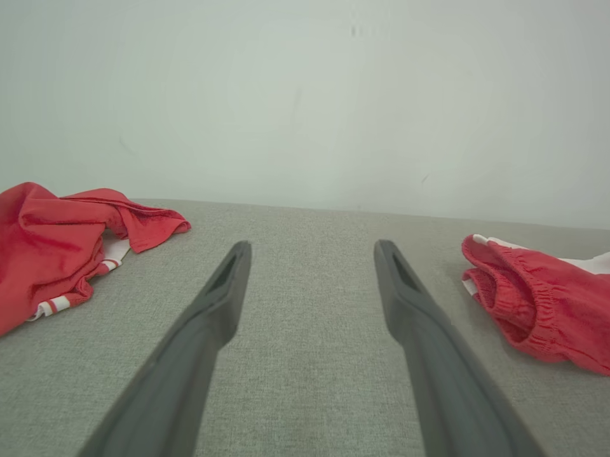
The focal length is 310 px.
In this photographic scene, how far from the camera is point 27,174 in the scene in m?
0.626

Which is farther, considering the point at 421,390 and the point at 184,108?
the point at 184,108

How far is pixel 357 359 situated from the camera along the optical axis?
0.230 meters

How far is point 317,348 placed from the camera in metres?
0.236

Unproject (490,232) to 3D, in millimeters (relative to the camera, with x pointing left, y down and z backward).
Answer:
(-268, 6, -437)

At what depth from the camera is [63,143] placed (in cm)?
59.7

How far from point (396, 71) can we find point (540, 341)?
0.476m

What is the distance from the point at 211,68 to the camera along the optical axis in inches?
21.17

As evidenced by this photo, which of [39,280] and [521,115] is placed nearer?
[39,280]

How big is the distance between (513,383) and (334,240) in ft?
0.731

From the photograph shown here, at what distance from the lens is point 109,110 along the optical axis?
0.568m

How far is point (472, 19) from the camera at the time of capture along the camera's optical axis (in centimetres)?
50.1

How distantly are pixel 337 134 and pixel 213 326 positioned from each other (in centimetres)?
55.5

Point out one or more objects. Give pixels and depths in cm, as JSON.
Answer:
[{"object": "shorts", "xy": [588, 324], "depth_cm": 22.9}]

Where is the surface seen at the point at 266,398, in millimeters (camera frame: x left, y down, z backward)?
(25, 115, -203)

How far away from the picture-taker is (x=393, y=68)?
53.5cm

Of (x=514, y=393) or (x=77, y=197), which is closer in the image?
(x=514, y=393)

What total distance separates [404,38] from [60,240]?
21.98 inches
